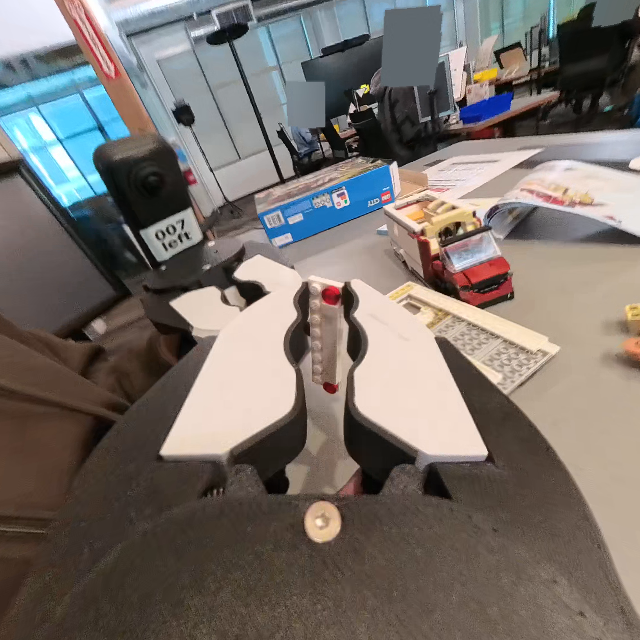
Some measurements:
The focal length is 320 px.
Looking through the camera, the point at column 553, row 219 is about 37 cm away.
Going straight from the long white plate at column 326, row 334 to the point at column 553, row 219 covers 38 cm.
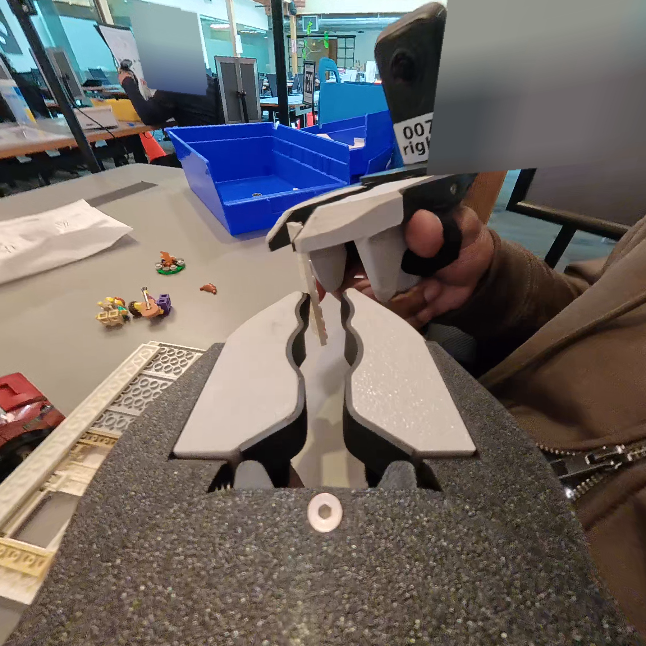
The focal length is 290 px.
Looking through the camera, the grey table at column 224, row 269 is about 35 cm away.
Going straight from the grey table at column 224, row 269 to the small campfire build at column 170, row 264 covers 6 cm.
